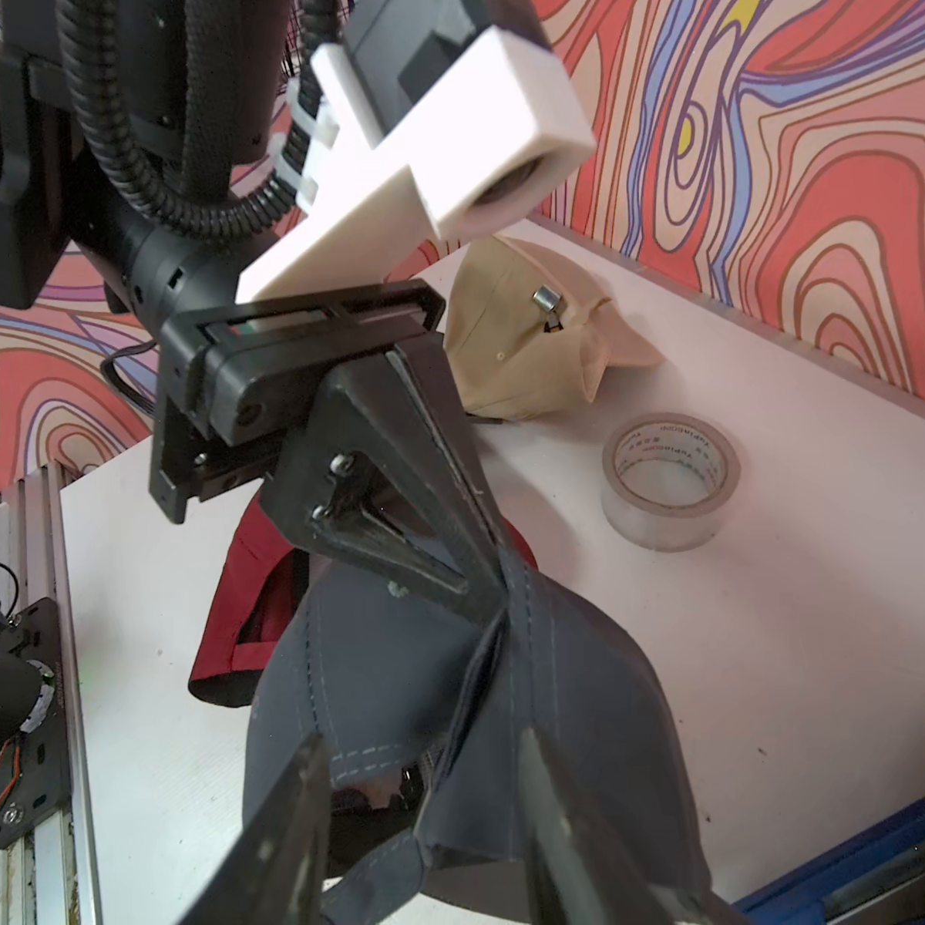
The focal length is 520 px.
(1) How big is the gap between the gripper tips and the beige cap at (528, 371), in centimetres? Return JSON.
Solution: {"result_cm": 37.7}
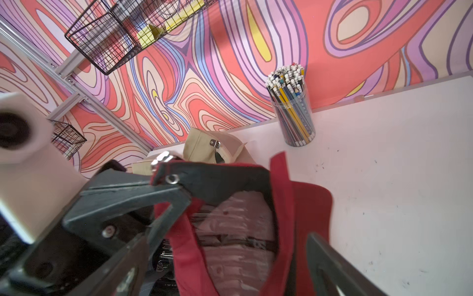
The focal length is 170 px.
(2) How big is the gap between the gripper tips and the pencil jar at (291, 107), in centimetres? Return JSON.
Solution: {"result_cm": 34.8}
